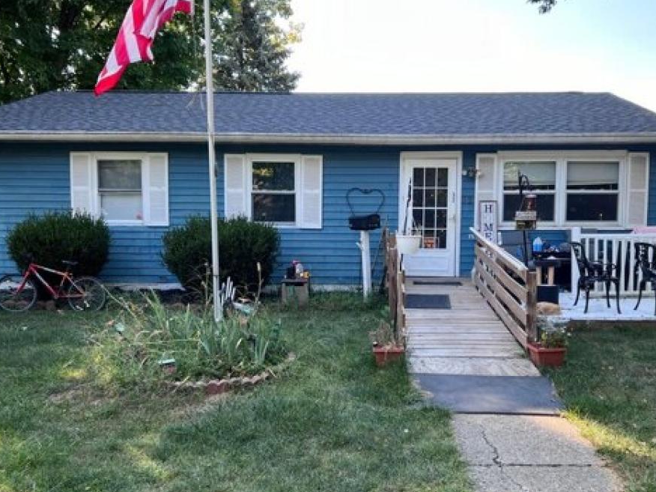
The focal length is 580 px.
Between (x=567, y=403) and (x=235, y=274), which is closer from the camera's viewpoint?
(x=567, y=403)

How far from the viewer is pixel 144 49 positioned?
203 inches

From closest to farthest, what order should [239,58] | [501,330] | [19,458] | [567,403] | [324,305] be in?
[19,458] → [567,403] → [501,330] → [324,305] → [239,58]

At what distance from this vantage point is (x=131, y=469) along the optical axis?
3.19 m

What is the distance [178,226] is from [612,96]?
8547mm

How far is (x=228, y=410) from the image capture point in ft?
13.2

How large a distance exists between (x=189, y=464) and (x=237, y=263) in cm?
545

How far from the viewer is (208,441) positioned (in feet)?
11.6

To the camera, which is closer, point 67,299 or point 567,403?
point 567,403

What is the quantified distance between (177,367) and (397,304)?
2.22 metres

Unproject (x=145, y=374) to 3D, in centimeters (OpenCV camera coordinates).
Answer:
(-142, 101, 458)

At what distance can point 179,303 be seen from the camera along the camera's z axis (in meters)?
8.79

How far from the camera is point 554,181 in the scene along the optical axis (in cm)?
921

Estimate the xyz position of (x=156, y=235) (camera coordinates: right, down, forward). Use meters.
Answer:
(-2.81, -0.17, 9.64)

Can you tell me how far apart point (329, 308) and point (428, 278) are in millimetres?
2008

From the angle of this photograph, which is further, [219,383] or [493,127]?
[493,127]

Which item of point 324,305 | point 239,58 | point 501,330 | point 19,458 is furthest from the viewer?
point 239,58

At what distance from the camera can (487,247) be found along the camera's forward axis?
7.51 m

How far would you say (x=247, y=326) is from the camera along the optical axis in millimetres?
5086

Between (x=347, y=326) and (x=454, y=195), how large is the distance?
343cm

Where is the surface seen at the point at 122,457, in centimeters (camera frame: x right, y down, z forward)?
(-118, 122, 336)

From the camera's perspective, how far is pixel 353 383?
465 centimetres

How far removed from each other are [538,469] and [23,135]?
886 centimetres
